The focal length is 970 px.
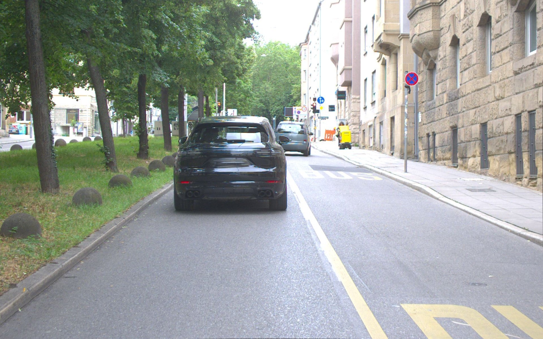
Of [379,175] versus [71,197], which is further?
[379,175]

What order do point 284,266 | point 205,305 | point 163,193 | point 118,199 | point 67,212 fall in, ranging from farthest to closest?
point 163,193 → point 118,199 → point 67,212 → point 284,266 → point 205,305

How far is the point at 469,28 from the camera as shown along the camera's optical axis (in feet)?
95.9

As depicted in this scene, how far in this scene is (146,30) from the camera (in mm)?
27109

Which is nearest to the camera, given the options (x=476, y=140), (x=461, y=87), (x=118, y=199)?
(x=118, y=199)

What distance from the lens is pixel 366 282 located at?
9.80 meters

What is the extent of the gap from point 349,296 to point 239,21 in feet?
103

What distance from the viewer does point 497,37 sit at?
27171 millimetres

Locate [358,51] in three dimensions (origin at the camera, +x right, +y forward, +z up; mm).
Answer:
(5965, 64861, 7597)

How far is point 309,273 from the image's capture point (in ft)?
34.2

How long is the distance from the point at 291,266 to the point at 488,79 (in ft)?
56.2

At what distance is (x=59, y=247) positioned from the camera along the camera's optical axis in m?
11.0

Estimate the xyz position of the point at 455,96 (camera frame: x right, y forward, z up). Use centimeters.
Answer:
(601, 3136, 223)

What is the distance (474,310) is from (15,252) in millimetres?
5137

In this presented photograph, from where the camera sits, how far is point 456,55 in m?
31.4

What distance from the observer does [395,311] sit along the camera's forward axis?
8.35 m

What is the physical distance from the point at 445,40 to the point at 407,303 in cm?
2528

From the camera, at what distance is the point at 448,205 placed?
735 inches

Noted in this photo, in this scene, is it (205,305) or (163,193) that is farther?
(163,193)

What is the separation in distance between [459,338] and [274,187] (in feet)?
27.8

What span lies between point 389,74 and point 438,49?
1622cm

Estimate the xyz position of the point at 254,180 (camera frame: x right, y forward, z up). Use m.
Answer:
(-0.25, 15.76, -0.24)

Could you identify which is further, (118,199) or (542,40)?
(542,40)
